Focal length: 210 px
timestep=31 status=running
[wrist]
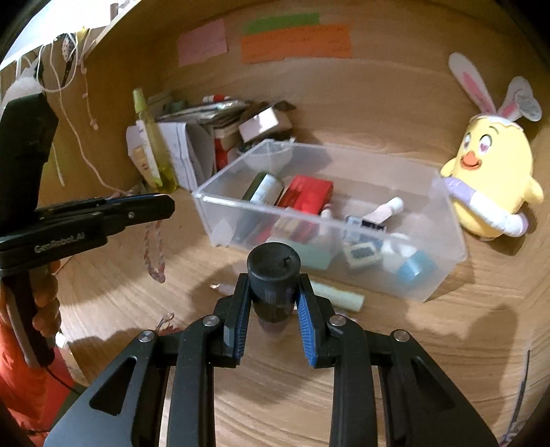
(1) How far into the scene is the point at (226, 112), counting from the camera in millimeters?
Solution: That's 304 millimetres.
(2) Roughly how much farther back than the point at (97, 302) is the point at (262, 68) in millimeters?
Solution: The point at (262, 68) sits 125 millimetres further back.
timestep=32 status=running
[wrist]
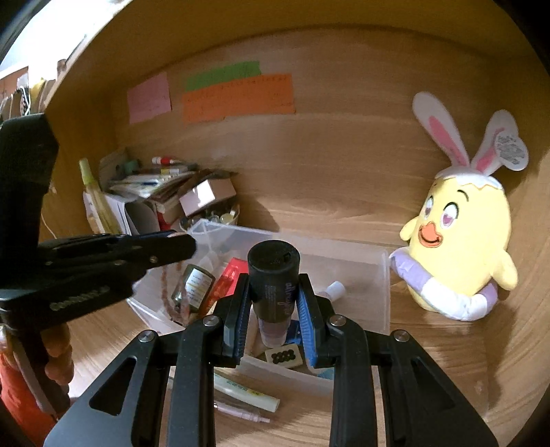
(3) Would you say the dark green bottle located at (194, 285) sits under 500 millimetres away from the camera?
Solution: yes
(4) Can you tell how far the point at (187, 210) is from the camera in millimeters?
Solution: It's about 341 millimetres away.
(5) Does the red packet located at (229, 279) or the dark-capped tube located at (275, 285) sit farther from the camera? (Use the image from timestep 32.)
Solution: The red packet is more distant.
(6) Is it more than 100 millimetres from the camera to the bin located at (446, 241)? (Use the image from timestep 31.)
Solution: yes
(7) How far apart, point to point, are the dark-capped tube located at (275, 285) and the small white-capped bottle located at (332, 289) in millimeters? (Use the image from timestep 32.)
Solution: Somewhere around 172 millimetres.
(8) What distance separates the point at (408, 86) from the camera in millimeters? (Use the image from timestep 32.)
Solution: Close to 191 millimetres.
